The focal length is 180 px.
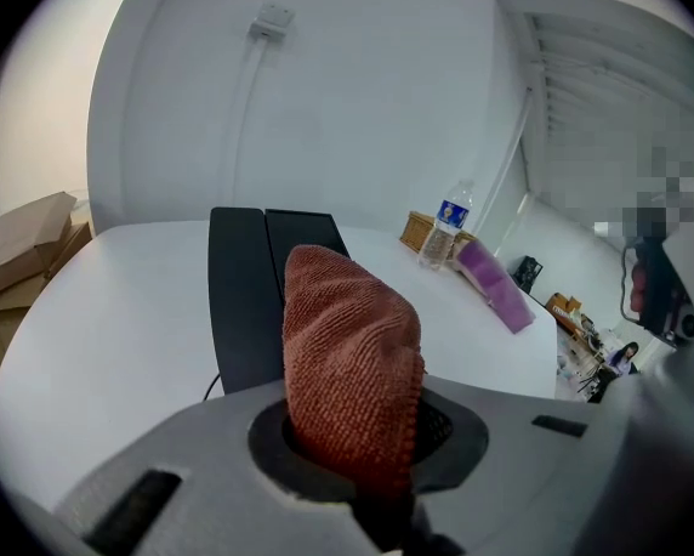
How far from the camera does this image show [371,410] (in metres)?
0.058

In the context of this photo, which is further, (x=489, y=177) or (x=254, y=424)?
(x=489, y=177)

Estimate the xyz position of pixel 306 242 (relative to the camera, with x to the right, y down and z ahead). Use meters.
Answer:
(-0.036, -0.031, 0.159)

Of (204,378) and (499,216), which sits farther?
(499,216)

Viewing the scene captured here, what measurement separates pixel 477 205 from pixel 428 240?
136.8cm

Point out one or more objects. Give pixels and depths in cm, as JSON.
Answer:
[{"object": "black slab", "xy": [256, 295], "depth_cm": 11.4}]

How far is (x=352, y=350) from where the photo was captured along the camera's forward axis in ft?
0.233

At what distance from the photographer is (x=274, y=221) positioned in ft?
0.512

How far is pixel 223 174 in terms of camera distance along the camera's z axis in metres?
0.375

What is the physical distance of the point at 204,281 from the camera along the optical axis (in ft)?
0.676

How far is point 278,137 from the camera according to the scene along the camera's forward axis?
15.43 inches

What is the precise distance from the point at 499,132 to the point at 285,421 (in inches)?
70.03

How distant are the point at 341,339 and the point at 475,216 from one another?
179.1 cm

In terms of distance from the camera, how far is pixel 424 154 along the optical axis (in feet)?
2.153

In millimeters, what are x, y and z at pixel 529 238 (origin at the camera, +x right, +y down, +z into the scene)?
(4051, -901, 2934)

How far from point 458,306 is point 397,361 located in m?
0.299

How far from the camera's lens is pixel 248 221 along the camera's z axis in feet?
0.474

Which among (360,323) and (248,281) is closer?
(360,323)
